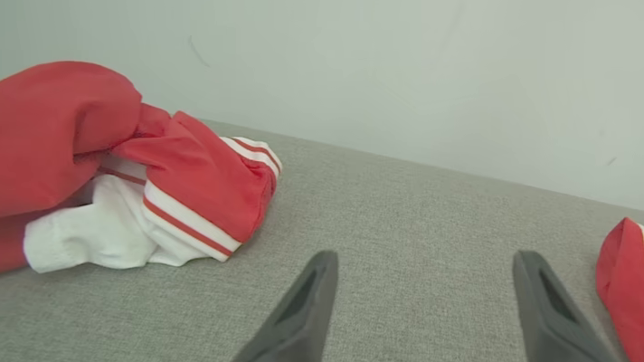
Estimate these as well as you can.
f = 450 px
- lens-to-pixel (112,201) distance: 25.4 cm
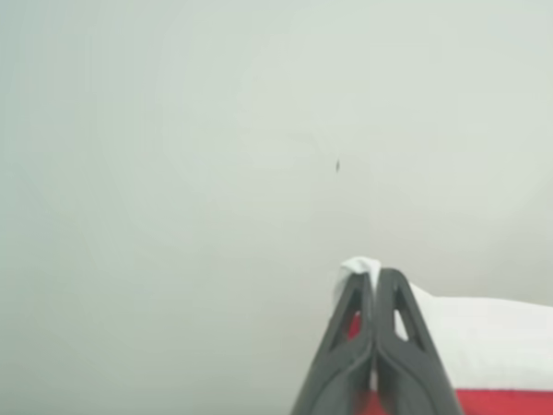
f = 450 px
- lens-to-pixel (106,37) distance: 28.8 cm
